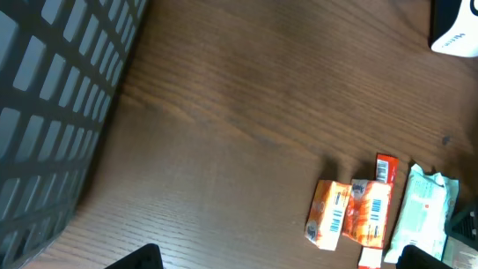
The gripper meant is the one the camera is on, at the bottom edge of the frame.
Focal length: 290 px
Counting only the direction the gripper points, the packet located at <331, 198> is ahead of the jaw tips by 19.2 centimeters.
The lateral offset of the packet located at <331, 198> from the gripper fingertips is 5.9 centimeters to the right.
